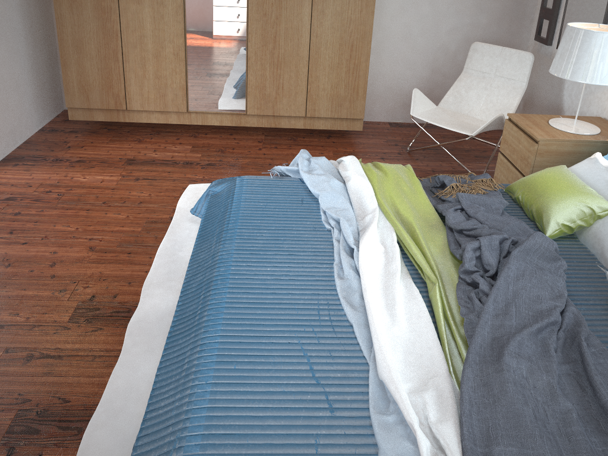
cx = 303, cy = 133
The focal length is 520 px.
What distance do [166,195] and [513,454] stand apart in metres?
2.35

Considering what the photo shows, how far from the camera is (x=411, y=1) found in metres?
4.18

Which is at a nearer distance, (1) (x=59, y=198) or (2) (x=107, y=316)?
(2) (x=107, y=316)

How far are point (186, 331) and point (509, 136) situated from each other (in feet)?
7.61

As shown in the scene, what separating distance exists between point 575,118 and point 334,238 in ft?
5.98

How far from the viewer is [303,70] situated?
12.3ft

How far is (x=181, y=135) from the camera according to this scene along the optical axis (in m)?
4.00

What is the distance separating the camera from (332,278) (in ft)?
6.36

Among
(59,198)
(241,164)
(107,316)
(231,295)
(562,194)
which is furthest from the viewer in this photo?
(241,164)

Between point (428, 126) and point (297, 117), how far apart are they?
4.19 feet

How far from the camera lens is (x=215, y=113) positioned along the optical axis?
3.88m

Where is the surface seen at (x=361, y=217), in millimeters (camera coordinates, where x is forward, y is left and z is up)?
(2311, -256, -373)

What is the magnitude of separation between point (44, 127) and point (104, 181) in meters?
1.14

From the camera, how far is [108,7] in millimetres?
3541

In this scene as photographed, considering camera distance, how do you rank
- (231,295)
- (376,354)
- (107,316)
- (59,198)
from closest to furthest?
(376,354), (231,295), (107,316), (59,198)

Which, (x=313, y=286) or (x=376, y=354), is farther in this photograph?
(x=313, y=286)

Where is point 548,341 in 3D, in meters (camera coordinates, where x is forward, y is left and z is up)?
(1.49, -0.70, -0.60)

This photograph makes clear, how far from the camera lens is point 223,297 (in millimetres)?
1810

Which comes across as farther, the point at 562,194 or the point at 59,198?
the point at 59,198

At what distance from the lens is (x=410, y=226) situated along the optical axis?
218cm

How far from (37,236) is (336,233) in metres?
1.56

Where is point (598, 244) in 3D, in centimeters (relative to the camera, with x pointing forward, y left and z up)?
(217, -123, -46)

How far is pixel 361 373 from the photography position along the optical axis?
1.52 m
